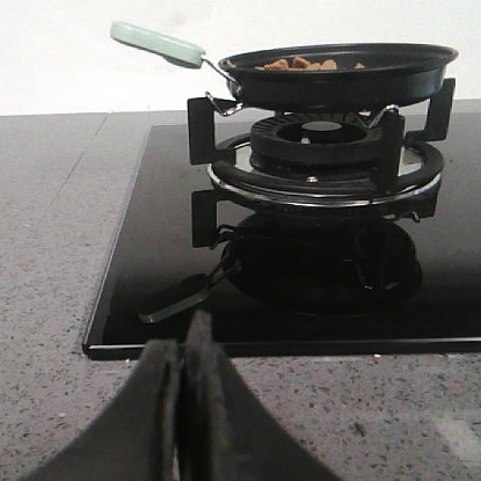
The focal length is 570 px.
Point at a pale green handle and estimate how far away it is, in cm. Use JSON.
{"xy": [177, 51], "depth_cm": 37.8}
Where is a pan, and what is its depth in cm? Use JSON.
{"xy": [401, 74], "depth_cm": 34.5}
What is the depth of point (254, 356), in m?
0.248
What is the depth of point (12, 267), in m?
0.334
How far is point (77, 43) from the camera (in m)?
0.678
